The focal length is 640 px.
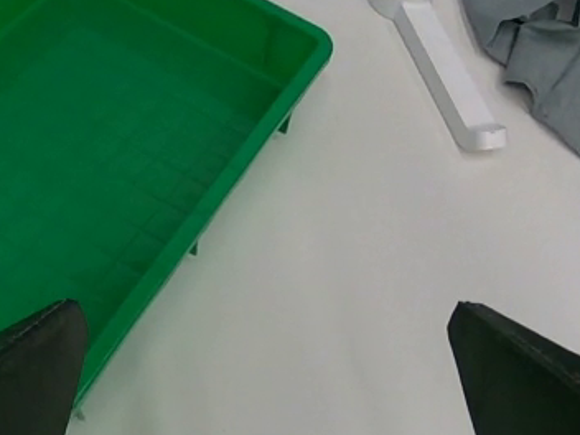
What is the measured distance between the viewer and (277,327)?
416mm

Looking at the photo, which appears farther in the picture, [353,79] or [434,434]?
[353,79]

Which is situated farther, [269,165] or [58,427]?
[269,165]

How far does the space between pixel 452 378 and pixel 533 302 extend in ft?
0.302

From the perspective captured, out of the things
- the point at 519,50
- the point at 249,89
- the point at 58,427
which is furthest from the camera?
the point at 519,50

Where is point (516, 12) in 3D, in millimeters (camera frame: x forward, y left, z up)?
(580, -202, 183)

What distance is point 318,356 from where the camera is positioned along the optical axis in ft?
1.352

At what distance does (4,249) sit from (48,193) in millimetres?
49

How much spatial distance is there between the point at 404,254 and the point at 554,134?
0.196m

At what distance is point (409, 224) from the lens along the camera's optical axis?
18.81 inches

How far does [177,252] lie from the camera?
0.364 m

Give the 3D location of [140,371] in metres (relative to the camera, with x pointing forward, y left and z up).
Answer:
(0.385, 0.091, -0.094)

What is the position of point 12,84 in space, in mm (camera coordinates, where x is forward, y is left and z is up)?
(470, 204, 97)

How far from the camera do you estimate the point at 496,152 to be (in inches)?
20.93

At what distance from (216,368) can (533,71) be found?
0.377 m

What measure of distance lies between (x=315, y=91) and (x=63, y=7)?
21.4 cm

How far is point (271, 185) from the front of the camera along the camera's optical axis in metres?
0.471

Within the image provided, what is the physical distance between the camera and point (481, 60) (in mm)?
584

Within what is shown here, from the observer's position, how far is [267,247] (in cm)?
44.4

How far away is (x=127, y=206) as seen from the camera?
0.437 m

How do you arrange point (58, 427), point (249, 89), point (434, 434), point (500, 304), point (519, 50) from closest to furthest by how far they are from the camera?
point (58, 427) < point (434, 434) < point (500, 304) < point (249, 89) < point (519, 50)

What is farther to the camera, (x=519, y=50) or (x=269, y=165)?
(x=519, y=50)

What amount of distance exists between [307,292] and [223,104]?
0.164m
